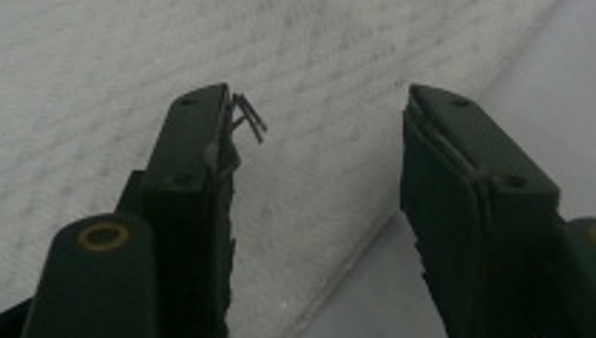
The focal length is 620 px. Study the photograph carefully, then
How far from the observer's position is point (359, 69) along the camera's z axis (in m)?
0.133

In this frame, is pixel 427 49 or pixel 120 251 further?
pixel 427 49

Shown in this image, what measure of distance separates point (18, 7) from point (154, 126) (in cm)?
4.5

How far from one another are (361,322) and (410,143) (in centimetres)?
4.1

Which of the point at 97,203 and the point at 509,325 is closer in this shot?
the point at 509,325

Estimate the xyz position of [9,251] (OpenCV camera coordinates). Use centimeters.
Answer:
(-5.7, 1.6, 12.0)

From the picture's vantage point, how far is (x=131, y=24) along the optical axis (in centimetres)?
13.5

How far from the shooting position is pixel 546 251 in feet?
0.244

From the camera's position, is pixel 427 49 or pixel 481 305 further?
pixel 427 49

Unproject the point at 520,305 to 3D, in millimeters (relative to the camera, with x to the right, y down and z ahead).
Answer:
(26, 16, 77)

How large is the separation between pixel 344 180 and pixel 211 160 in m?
0.052

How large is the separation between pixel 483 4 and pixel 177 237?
95 millimetres

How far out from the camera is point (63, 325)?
57mm

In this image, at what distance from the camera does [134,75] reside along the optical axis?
0.132 metres

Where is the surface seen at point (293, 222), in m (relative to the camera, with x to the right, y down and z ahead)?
(-0.001, 0.010, 0.124)

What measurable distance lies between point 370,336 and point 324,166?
0.033 metres

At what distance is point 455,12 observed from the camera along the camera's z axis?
0.136 metres

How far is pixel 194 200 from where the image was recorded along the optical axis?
0.073m

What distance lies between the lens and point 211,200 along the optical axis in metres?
0.074

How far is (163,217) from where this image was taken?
0.240 feet
